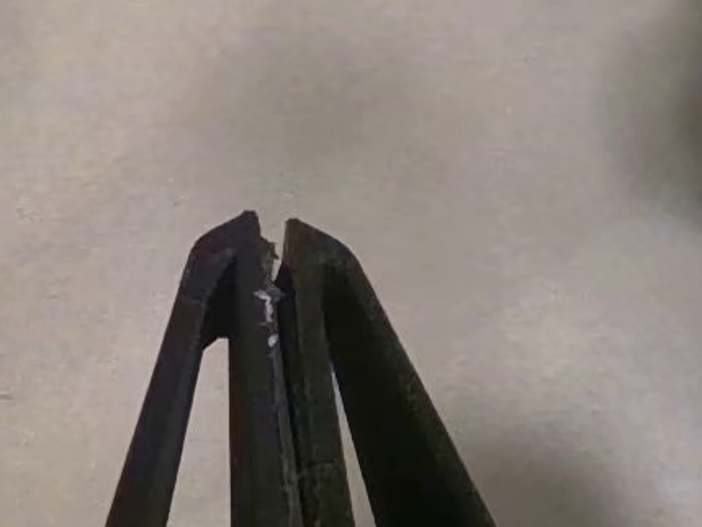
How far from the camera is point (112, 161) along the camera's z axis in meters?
0.68

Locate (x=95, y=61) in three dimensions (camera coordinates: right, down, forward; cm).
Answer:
(-16.9, -13.4, 69.1)

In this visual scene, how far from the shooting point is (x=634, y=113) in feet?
2.41

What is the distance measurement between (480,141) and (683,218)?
0.451 feet

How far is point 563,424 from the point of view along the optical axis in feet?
2.29

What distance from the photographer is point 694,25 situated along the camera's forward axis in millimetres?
749

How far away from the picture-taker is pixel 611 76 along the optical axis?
737 millimetres

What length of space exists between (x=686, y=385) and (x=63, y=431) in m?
0.39

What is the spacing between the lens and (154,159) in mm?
687

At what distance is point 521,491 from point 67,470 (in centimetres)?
28.2

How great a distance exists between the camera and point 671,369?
0.71 metres

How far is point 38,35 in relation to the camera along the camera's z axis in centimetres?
68.9

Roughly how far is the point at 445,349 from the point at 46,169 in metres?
0.28

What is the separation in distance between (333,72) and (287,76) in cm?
3.0

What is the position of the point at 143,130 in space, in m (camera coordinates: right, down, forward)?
(-0.137, -0.088, 0.689)

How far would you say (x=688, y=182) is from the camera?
28.84 inches

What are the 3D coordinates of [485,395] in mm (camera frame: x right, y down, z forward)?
(81, 82, 693)
